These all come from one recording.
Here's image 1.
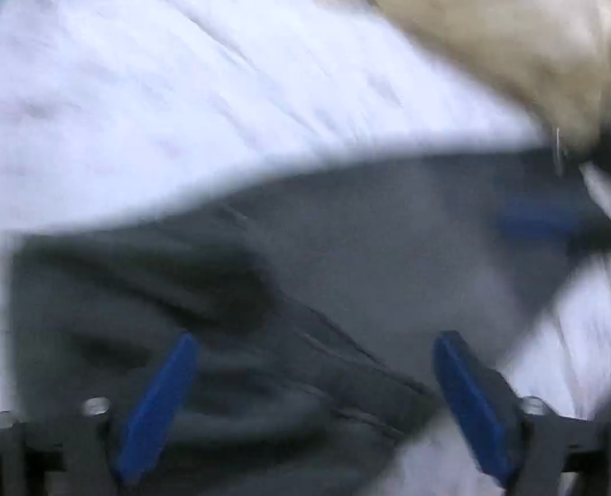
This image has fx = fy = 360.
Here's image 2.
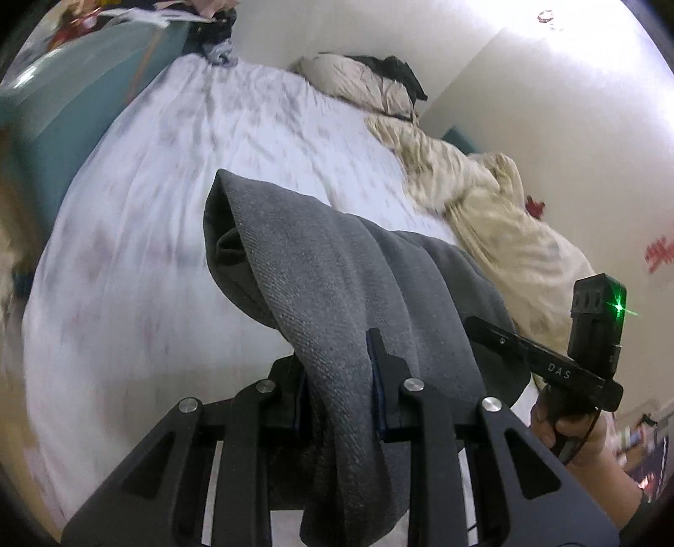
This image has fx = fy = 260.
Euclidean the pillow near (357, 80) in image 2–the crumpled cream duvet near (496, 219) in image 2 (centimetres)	94.9
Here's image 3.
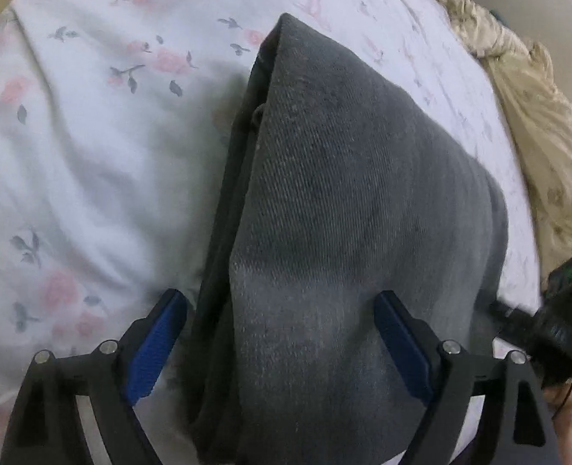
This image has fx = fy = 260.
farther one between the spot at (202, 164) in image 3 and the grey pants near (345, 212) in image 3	spot at (202, 164) in image 3
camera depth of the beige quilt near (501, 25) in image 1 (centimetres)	51.8
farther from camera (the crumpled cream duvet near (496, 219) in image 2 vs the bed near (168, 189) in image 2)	crumpled cream duvet
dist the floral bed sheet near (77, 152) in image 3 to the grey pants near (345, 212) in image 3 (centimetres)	11.6
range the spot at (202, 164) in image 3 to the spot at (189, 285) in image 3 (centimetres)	5.6
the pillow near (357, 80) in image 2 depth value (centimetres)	102.8
